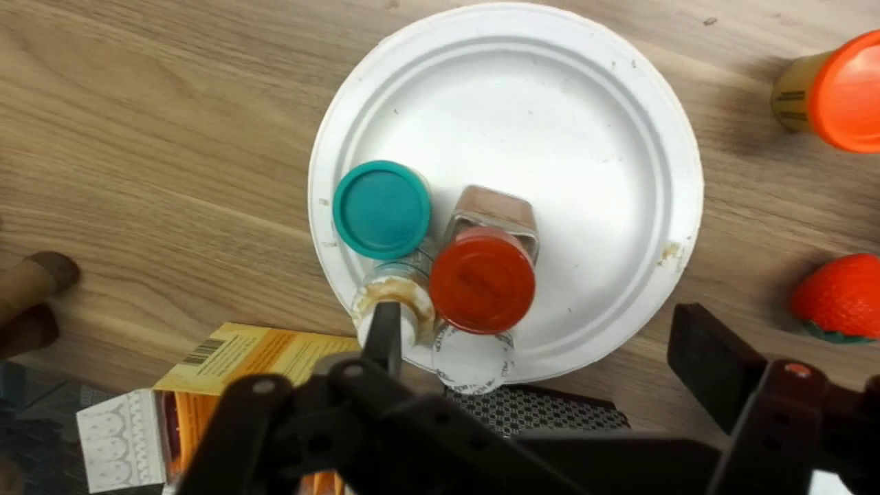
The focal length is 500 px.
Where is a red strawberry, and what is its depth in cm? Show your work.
Location: (842, 296)
Edges: (834, 259), (834, 336)
Size in pixels = 336 - 259 = 77 px
Physical size ≈ 4.1 cm
Depth = focal length × physical size / size in pixels = 500 × 4.1 / 77 = 26.6 cm
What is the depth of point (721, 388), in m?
0.13
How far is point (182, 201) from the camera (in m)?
0.33
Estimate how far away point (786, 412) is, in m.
0.09
